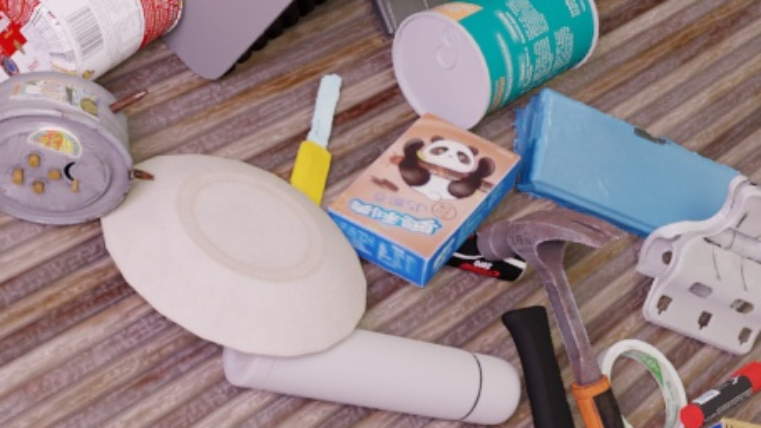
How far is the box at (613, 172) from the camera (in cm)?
134.5
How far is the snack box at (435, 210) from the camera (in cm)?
116.1
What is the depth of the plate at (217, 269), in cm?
103.0
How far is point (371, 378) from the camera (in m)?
1.051
